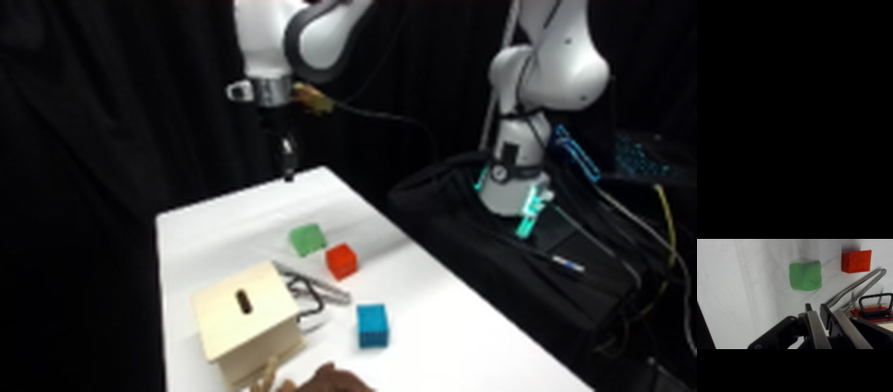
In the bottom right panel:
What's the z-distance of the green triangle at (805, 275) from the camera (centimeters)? Roughly 29.4 cm.
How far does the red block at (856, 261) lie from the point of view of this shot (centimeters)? Estimated at 28.2 cm.
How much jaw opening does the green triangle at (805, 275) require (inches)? About 3.8 in, judging by the image.
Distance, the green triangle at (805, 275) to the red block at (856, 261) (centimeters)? My estimate is 13.9 cm.
